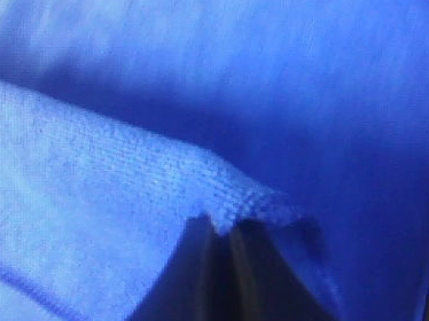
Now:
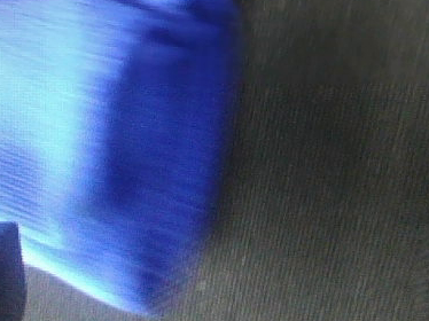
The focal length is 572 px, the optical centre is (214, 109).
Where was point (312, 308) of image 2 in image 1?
out of view
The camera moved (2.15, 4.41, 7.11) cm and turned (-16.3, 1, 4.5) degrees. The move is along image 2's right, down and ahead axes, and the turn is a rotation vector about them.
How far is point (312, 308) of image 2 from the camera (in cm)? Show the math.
Match in image 1: out of view, so can't triangulate
Depth: about 15.4 cm
